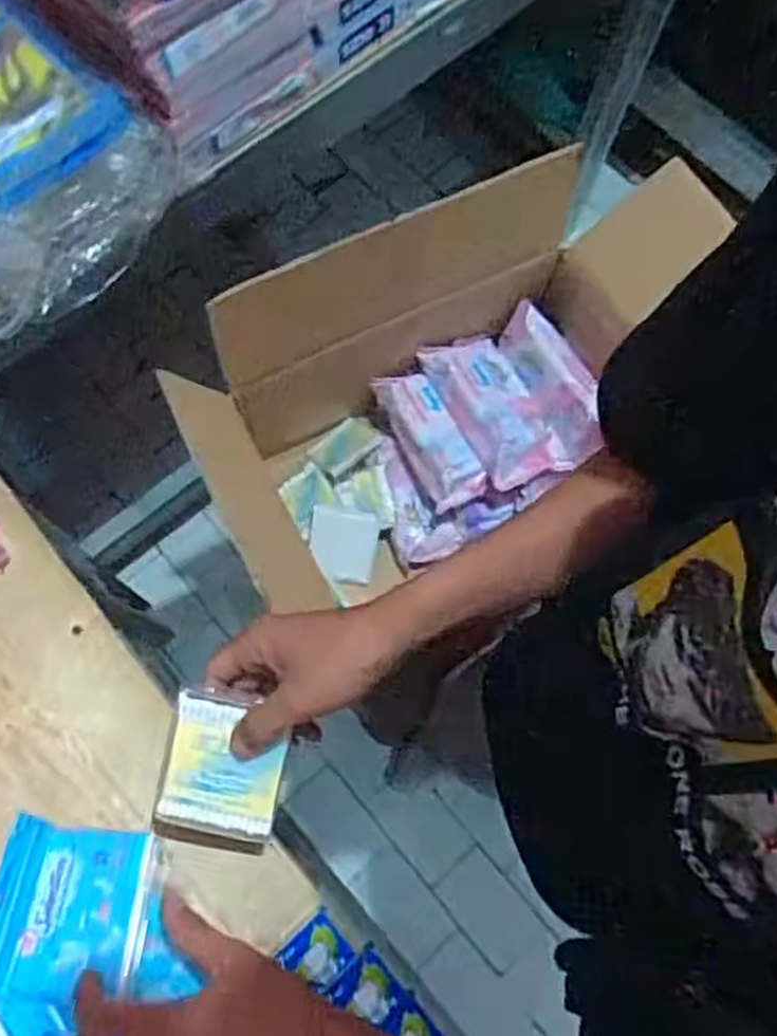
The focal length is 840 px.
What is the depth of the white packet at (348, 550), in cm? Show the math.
Opposite edges: (344, 508), (344, 584)
Actual size ≈ 8.5 cm
Size in the image = 584 − 508 = 76 px
Distance = focal length × actual size ÷ size in the image = 840 × 8.5 ÷ 76 = 93.9 cm
